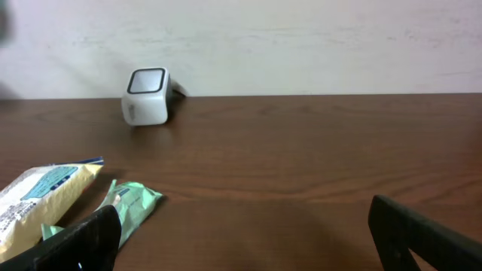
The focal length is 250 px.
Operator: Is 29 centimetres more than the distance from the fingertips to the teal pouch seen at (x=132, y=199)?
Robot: yes
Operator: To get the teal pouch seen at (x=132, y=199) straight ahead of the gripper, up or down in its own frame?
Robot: down
